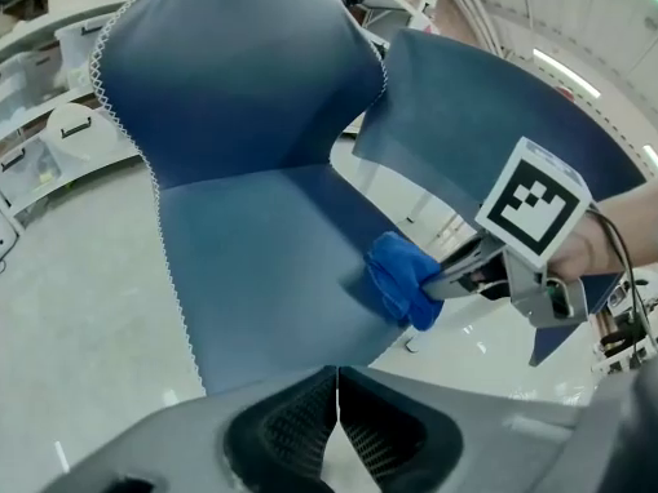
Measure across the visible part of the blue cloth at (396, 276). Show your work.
True size ≈ 12.0 cm
Edge pixels: (368, 254), (440, 309)
Size in pixels = √((440 - 368)² + (309 - 254)²) = 91 px
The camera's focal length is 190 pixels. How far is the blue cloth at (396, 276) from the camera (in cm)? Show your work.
Distance = focal length × true size / size in pixels = 190 × 12.0 / 91 = 25.1 cm
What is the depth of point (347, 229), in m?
0.32
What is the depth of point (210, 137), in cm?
23.6
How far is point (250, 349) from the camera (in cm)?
18.3
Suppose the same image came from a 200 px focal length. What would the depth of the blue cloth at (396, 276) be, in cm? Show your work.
Distance = focal length × true size / size in pixels = 200 × 12.0 / 91 = 26.4 cm
